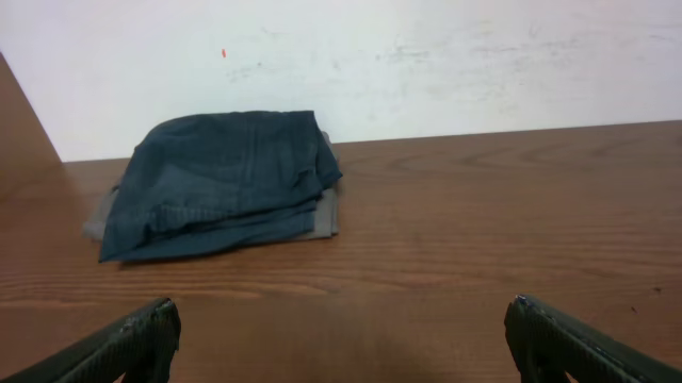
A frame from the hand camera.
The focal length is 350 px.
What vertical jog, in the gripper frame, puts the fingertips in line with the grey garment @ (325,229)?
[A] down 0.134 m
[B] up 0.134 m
[A] down 0.134 m
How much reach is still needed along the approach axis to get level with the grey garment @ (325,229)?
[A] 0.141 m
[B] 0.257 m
[B] 0.257 m
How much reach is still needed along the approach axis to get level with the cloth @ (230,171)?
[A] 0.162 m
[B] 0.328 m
[B] 0.328 m
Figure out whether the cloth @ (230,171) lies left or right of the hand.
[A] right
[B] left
[B] left
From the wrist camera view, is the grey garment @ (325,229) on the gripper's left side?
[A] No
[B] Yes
[B] Yes
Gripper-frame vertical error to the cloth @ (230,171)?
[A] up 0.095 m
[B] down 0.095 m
[B] down 0.095 m
